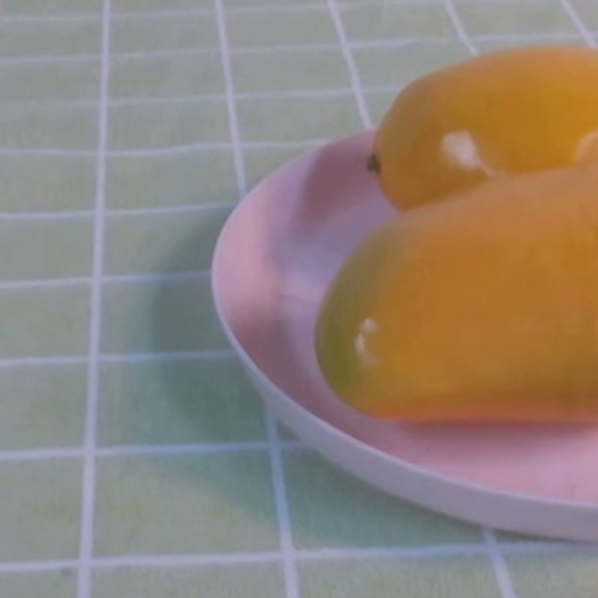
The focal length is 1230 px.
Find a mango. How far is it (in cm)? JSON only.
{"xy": [590, 290], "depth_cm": 27.4}
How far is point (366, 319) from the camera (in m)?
0.280
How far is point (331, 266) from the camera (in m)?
0.370
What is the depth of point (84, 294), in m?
0.370
